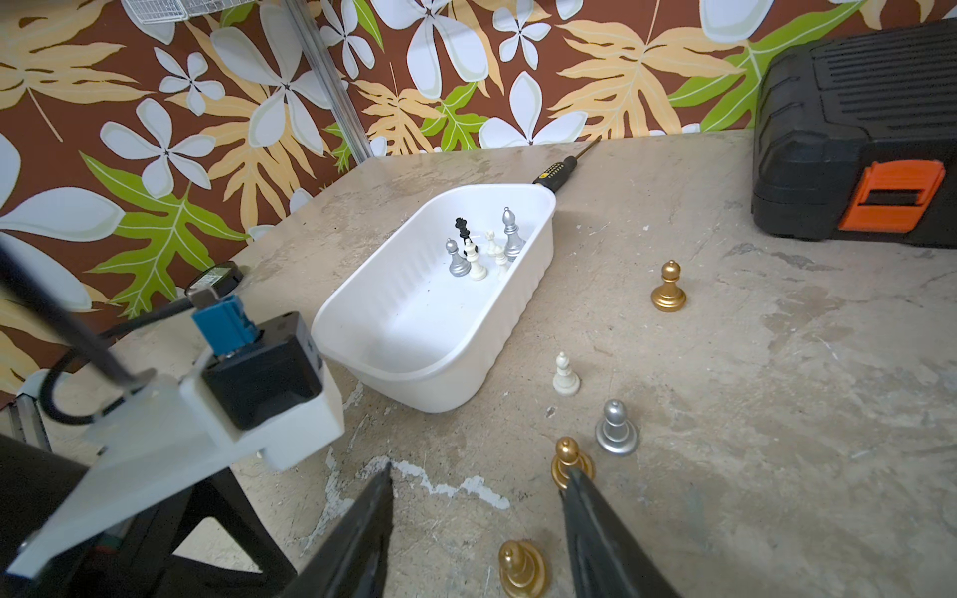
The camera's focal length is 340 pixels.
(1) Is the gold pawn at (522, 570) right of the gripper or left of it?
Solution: Right
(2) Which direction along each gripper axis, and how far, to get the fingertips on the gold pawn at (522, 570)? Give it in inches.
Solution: 0.9 inches right; 3.9 inches down; 1.2 inches forward
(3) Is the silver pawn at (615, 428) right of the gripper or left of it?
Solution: Right
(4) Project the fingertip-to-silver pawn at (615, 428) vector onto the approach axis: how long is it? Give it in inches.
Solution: About 3.5 inches
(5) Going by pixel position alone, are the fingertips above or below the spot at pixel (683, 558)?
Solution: Above
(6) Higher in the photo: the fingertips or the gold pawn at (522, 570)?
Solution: The fingertips
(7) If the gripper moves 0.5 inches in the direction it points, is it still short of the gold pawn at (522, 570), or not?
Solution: Yep
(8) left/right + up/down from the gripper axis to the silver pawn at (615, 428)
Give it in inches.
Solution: 3.3 inches right; 2.8 inches down
